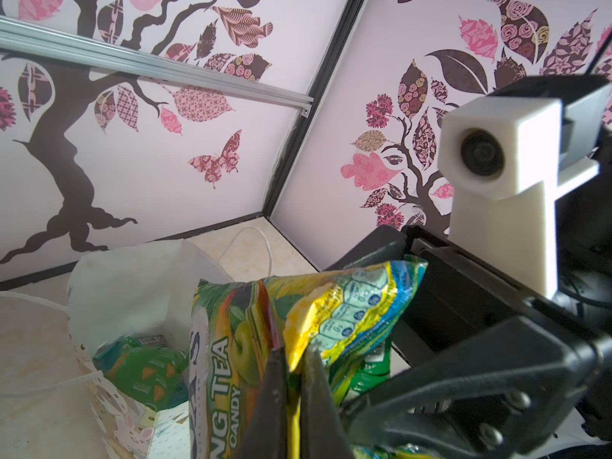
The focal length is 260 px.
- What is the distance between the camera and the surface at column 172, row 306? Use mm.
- Depth: 443mm.
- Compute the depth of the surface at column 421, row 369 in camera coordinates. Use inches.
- 3.8in or so.
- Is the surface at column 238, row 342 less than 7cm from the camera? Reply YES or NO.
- NO
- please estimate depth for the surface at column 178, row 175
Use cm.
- Around 65.5cm.
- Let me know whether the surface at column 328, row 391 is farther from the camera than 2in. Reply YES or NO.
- YES
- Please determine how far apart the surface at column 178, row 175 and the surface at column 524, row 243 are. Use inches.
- ~27.7in
